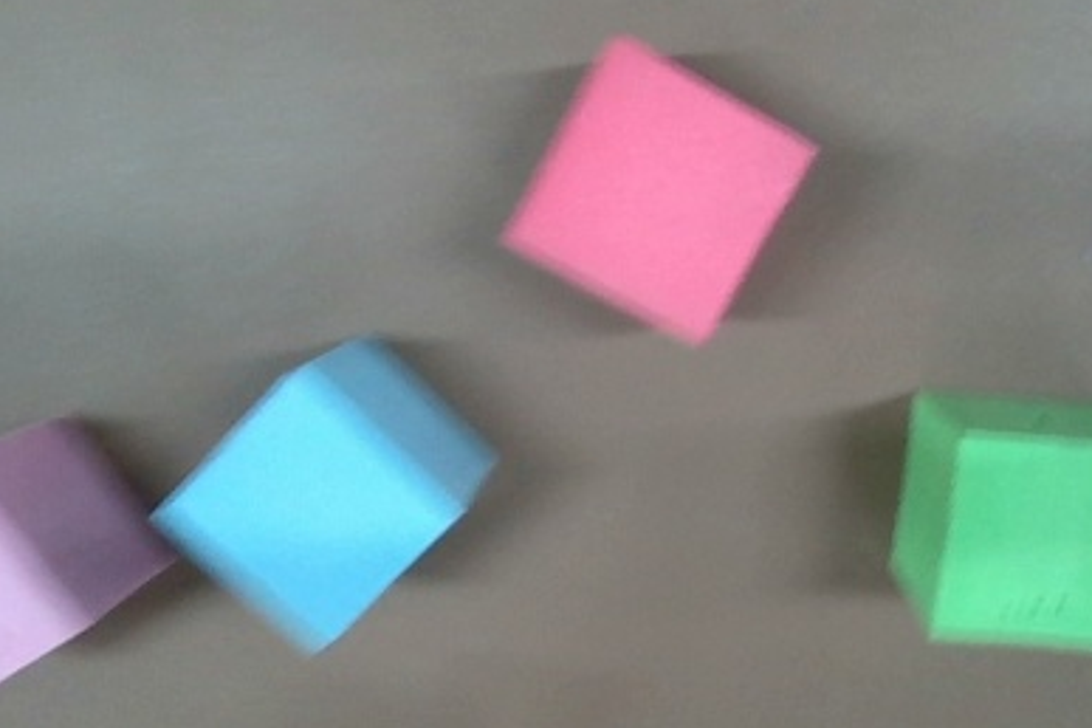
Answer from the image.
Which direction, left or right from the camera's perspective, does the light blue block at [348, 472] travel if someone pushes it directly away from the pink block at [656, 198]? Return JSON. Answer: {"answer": "left"}
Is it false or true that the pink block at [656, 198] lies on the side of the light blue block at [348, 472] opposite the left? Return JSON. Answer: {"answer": "true"}
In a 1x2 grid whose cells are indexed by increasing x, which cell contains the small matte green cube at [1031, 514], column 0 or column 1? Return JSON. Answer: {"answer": "column 1"}
